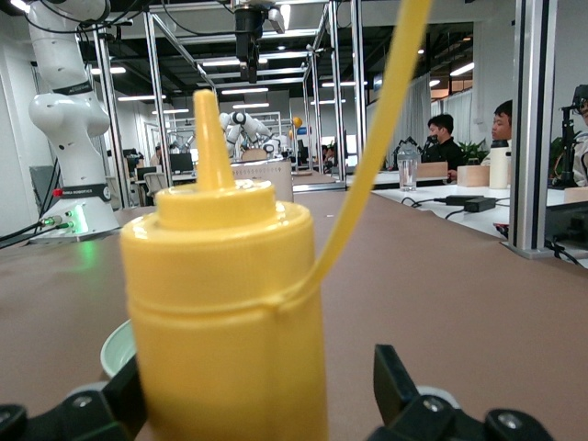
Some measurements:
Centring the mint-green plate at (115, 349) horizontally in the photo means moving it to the right.
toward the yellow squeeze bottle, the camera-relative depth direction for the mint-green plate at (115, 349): closer
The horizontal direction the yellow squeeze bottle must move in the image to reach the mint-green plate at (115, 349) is left.
